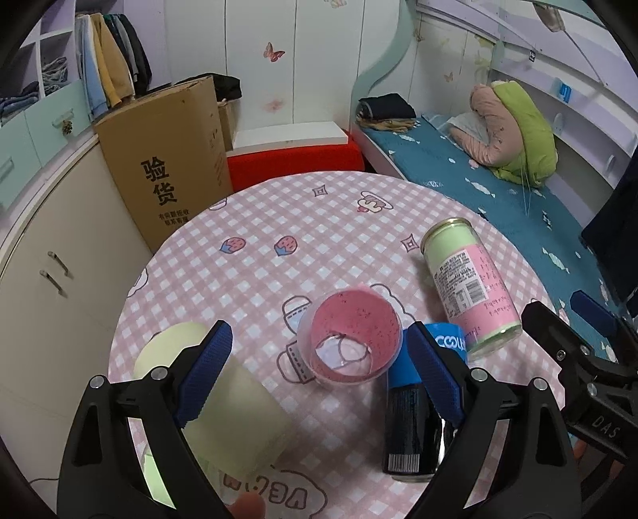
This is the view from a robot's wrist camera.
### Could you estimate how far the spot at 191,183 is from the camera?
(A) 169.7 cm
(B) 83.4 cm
B

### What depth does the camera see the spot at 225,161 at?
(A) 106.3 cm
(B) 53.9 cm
A

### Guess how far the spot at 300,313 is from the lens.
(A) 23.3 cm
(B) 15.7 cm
A

